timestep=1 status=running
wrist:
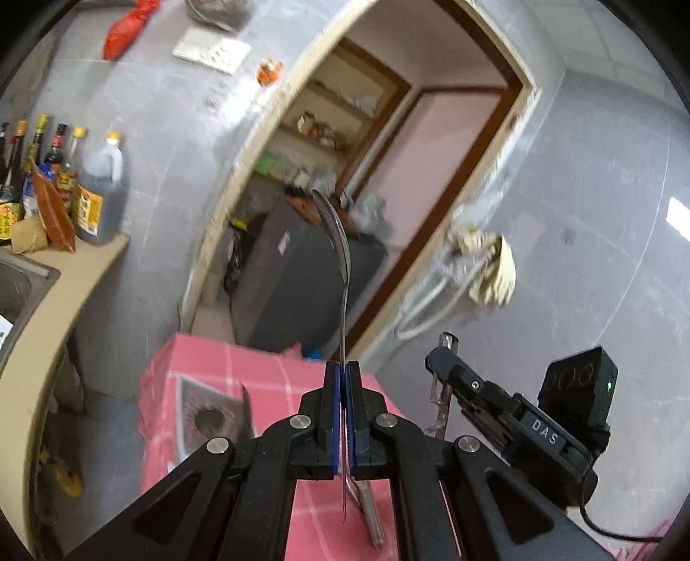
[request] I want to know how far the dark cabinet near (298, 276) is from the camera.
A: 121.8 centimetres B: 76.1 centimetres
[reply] A: 121.8 centimetres
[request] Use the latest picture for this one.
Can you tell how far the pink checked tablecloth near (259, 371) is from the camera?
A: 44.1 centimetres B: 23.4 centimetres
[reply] A: 44.1 centimetres
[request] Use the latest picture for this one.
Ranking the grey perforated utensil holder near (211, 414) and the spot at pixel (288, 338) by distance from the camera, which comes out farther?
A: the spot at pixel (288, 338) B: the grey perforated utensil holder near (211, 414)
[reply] A: the spot at pixel (288, 338)
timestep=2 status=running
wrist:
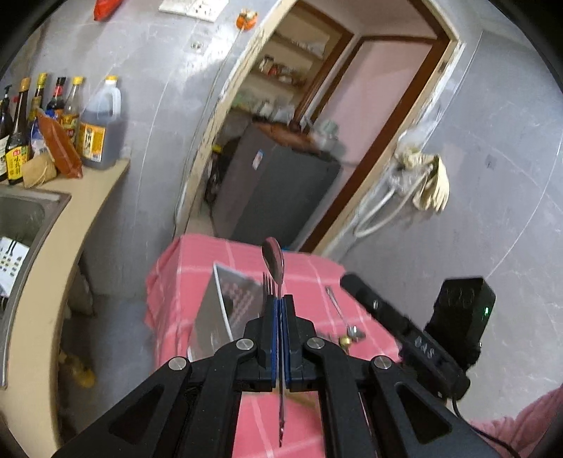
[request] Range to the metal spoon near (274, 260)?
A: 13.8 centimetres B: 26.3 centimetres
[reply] A: 13.8 centimetres
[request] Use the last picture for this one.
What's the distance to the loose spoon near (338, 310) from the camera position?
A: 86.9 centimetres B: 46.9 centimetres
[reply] B: 46.9 centimetres
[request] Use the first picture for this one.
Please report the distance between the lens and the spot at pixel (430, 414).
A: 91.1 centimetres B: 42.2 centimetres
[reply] A: 91.1 centimetres
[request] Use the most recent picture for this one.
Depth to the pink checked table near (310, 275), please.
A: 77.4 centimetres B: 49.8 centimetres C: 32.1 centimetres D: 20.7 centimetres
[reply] B: 49.8 centimetres
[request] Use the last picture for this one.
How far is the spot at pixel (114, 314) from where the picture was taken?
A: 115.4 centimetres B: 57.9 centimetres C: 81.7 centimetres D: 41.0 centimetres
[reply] C: 81.7 centimetres
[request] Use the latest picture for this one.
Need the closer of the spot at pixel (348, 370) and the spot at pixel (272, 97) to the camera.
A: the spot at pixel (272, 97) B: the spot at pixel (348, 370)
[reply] B: the spot at pixel (348, 370)
